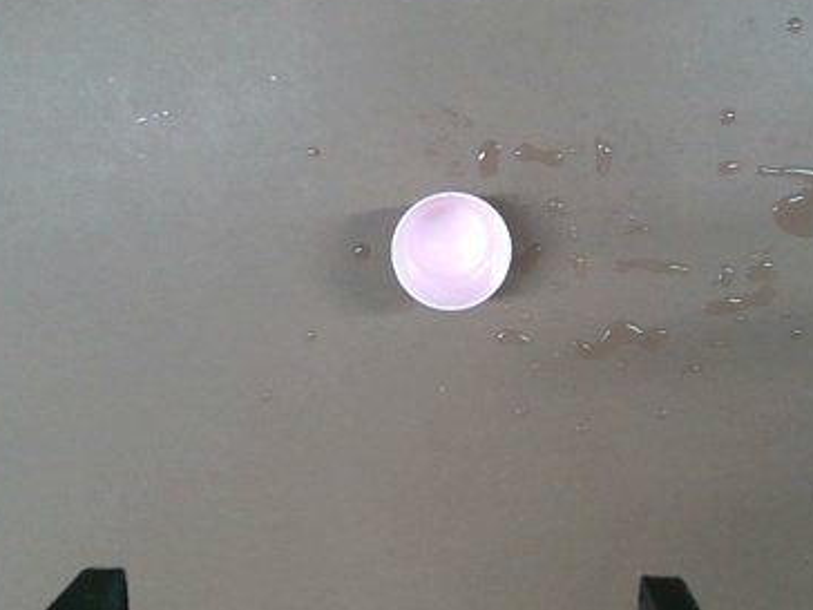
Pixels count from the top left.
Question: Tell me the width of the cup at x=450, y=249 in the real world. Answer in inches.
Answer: 3.1 inches.

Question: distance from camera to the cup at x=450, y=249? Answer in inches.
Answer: 23.8 inches.

